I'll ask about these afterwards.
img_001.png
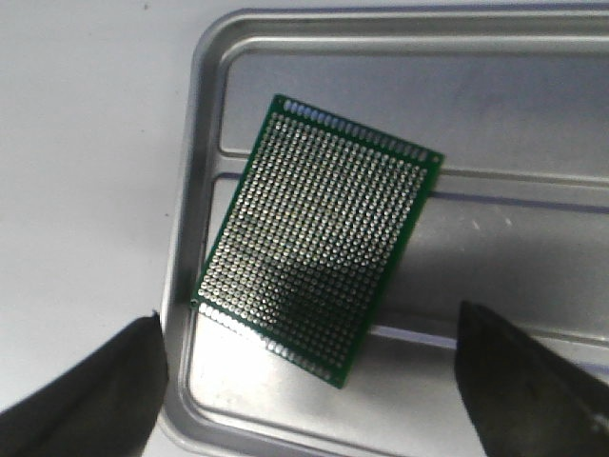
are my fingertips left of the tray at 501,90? yes
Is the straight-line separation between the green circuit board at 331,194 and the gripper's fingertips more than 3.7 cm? yes
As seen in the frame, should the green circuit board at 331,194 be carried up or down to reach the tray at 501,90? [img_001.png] up
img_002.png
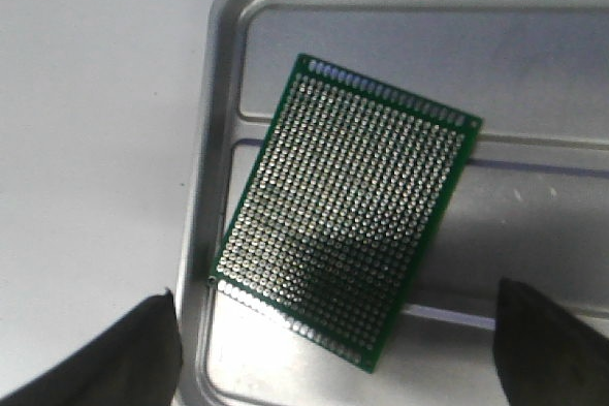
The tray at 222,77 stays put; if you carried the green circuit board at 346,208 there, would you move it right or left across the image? left
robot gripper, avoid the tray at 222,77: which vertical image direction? down
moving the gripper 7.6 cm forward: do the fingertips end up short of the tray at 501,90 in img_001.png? no
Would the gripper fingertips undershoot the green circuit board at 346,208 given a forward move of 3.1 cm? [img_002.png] yes
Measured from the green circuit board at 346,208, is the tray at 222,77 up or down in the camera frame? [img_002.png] up
